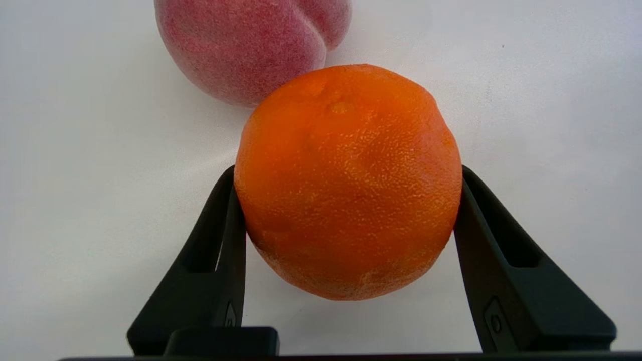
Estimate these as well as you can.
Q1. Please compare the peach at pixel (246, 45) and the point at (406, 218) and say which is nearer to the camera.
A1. The point at (406, 218) is closest.

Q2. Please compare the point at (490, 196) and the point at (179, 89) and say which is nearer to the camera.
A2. The point at (490, 196) is closest.

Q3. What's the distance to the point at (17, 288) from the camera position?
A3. 15.7 centimetres.

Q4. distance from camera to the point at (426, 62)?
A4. I'd estimate 16.4 centimetres.

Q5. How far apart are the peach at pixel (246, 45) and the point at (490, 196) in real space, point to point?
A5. Best guess: 9.0 centimetres.

